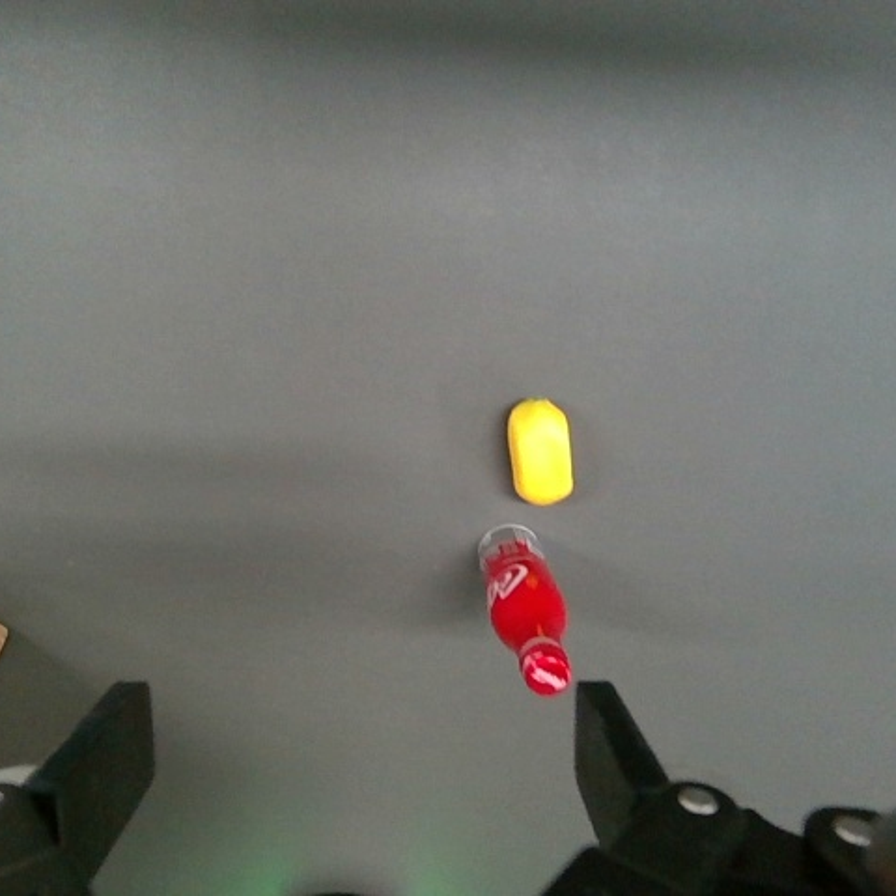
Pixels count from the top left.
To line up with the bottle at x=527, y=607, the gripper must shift right.
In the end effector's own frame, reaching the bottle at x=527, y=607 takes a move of 90 mm to the right, 90 mm down and 305 mm forward.
